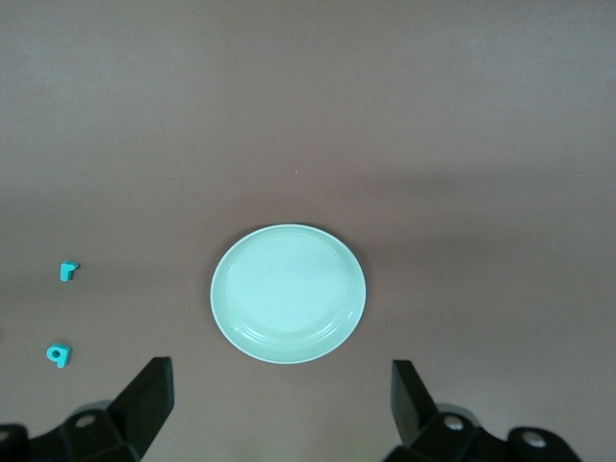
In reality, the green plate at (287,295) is 19.7cm wide.
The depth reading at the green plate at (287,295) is 50.0cm.
